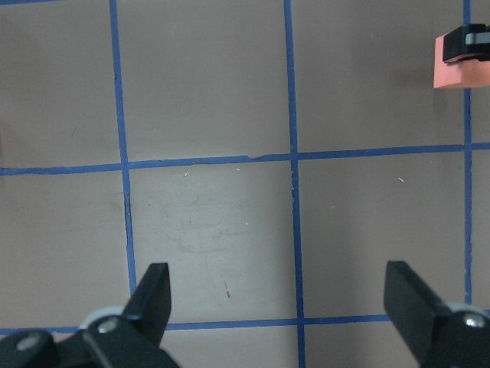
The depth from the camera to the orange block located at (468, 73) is 16.4 inches.
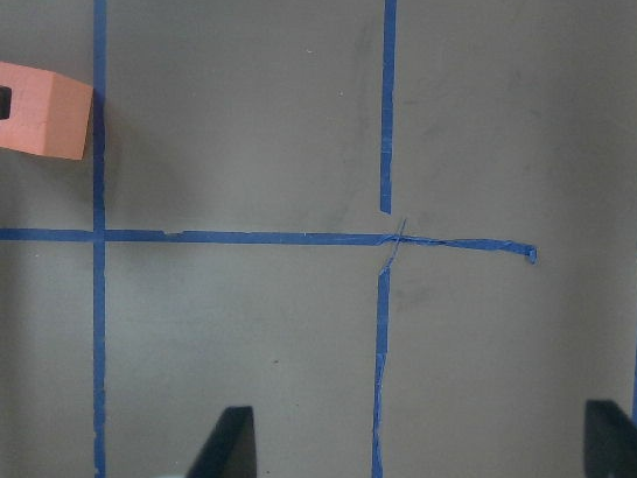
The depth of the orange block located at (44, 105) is 15.6 inches.
